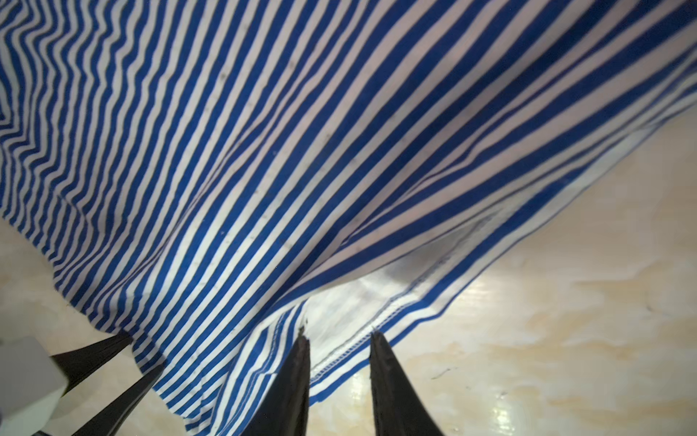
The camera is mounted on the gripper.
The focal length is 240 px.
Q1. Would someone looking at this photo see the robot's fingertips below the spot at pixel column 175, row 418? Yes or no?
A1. no

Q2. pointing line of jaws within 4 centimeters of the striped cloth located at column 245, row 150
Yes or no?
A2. no

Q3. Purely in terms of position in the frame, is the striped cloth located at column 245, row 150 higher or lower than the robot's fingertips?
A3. higher

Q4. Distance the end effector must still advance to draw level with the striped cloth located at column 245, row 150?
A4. 2.6 inches

